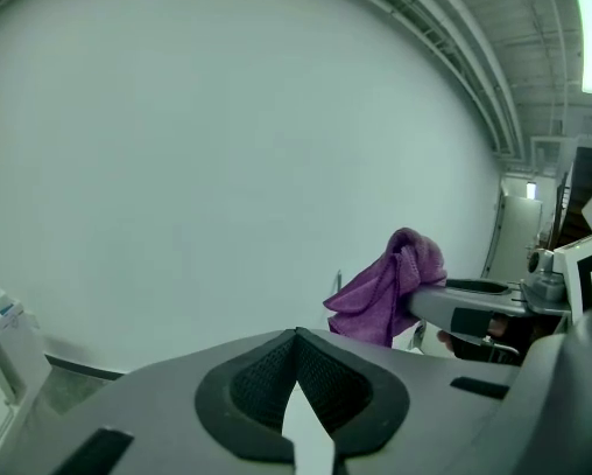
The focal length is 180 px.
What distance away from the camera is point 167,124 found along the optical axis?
20.41 inches

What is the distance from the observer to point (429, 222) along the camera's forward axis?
46.43 inches

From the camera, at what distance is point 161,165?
1.798 ft

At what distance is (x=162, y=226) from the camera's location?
59.8 centimetres

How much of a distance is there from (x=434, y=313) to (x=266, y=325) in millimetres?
888

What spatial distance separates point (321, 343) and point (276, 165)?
730mm

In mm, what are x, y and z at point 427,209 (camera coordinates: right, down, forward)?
(972, -213, 1138)

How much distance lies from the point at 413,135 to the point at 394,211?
0.536 meters

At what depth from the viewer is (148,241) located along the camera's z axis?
584mm

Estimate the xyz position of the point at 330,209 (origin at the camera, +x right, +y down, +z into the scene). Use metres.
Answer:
(0.167, -0.136, 0.844)

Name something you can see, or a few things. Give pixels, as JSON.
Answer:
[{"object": "purple cloth", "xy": [383, 294]}]

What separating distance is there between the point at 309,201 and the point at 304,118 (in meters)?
0.378

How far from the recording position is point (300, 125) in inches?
27.80

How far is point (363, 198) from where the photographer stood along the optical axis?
0.901 metres

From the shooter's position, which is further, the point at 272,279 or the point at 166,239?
the point at 272,279

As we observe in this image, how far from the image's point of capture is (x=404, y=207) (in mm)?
1036

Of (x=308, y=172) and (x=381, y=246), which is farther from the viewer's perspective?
(x=381, y=246)
